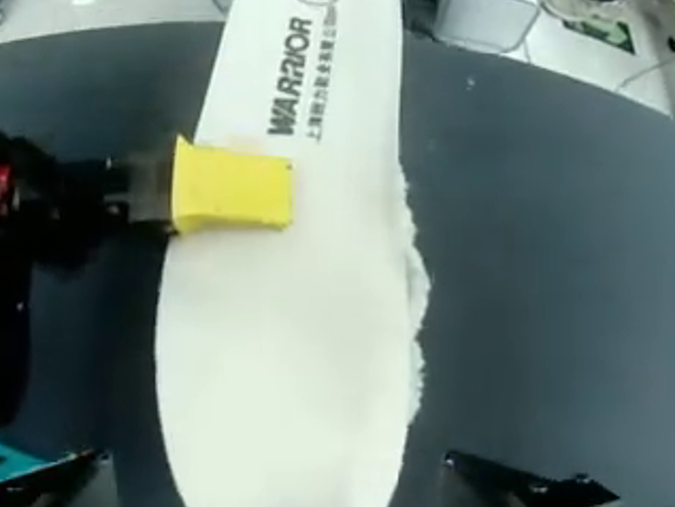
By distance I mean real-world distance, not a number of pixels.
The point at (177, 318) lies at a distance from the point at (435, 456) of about 0.233 meters.
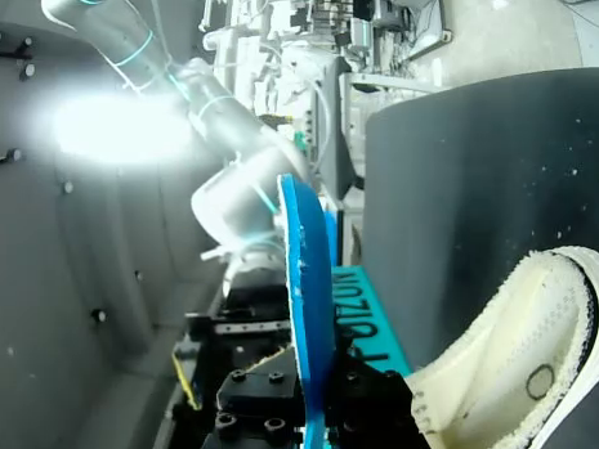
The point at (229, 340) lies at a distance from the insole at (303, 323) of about 0.166 meters.
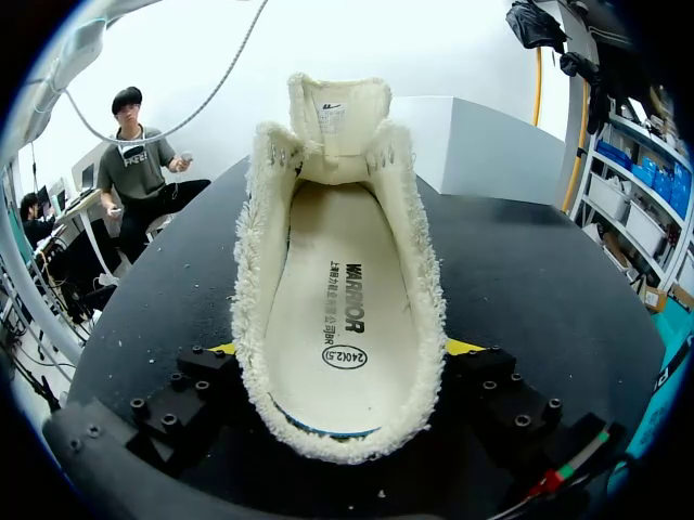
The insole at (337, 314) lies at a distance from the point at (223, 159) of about 1.660 meters.
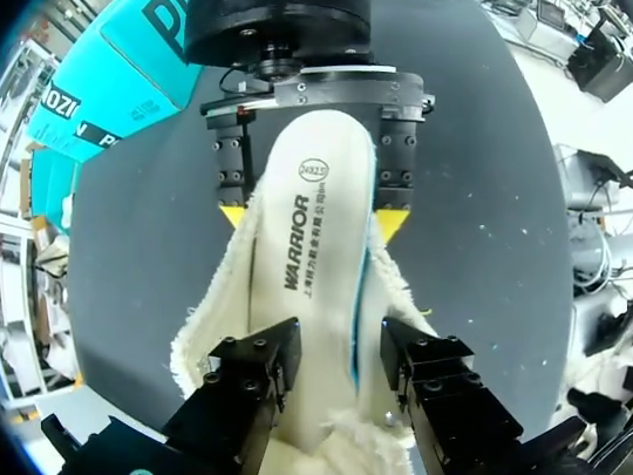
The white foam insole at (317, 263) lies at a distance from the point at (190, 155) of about 0.171 meters.
